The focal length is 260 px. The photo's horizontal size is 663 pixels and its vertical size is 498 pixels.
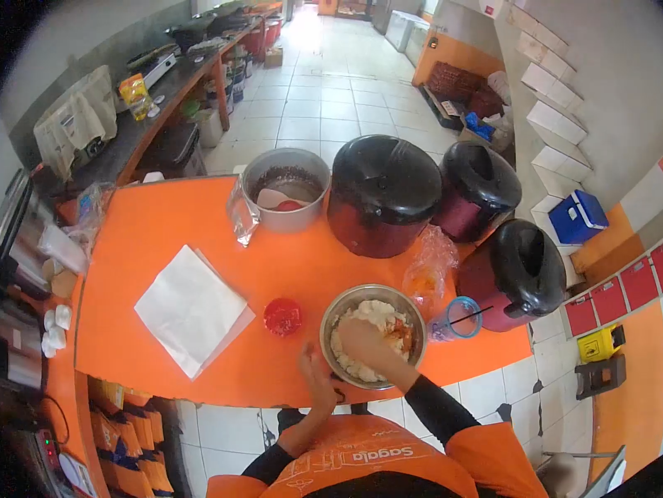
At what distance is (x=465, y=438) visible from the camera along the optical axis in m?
0.247

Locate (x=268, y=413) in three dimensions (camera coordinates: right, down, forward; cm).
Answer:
(-35.4, 87.0, 111.8)

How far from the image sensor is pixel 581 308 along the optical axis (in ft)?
4.795

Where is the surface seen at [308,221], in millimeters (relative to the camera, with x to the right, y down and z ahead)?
(-66, -78, 716)

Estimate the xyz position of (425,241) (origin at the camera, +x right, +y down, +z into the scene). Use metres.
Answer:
(0.265, -0.021, 0.689)

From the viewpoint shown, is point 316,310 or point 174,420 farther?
point 174,420

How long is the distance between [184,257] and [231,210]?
7.35 inches

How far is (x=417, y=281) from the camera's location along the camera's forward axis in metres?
0.653

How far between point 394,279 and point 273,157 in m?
0.494

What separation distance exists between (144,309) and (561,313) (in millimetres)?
2795

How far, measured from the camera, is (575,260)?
1.544m

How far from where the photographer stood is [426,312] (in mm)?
617

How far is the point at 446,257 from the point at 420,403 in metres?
0.437

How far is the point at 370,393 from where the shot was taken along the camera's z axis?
2.187 feet

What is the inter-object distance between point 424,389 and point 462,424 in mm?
105

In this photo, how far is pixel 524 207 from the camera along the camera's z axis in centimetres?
166.2

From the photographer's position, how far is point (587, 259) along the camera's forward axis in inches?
54.87

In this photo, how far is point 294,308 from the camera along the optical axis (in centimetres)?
58.3

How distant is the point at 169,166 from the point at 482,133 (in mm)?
3201
